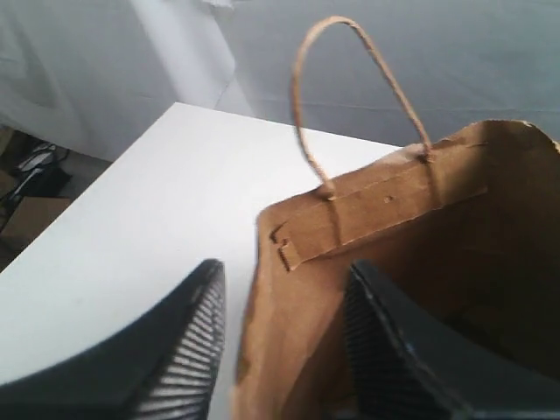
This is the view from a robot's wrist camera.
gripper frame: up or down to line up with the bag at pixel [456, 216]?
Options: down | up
down
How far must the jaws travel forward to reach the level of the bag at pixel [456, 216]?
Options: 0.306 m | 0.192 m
0.192 m
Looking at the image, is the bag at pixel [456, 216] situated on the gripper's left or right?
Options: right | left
right
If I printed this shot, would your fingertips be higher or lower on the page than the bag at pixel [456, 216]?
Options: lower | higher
lower
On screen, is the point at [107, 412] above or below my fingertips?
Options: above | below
below
